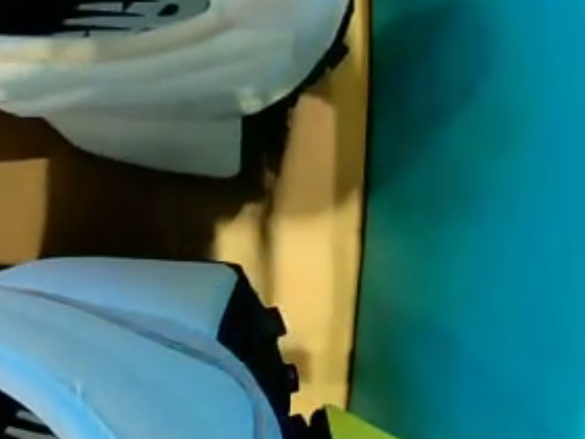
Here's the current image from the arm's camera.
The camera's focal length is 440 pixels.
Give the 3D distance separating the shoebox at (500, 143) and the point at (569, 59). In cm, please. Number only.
3.5
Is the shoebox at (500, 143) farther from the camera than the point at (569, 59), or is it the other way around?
shoebox at (500, 143)
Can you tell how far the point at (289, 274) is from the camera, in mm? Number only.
196
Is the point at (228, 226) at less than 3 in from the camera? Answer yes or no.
No.
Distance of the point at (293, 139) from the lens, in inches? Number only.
7.9
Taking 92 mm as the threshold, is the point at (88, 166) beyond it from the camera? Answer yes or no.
Yes.
